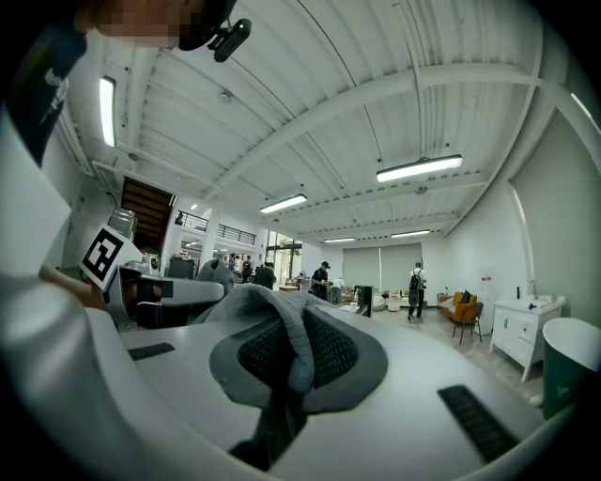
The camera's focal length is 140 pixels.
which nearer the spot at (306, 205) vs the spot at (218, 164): The spot at (218, 164).
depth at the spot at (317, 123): 1.23 m.
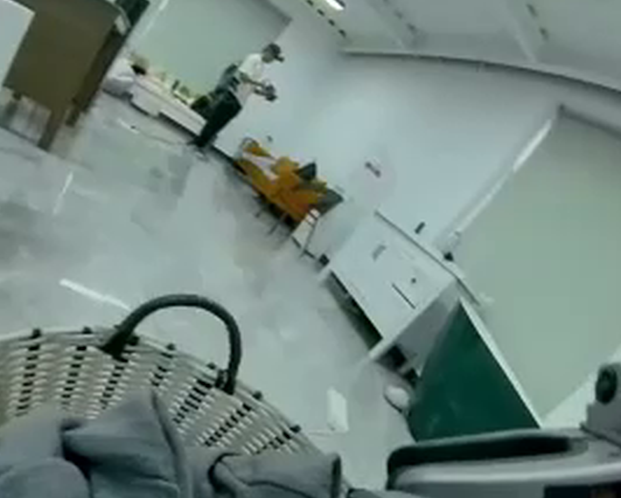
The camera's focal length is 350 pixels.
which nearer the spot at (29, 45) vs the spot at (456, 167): The spot at (29, 45).
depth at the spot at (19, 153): 1.18 m.
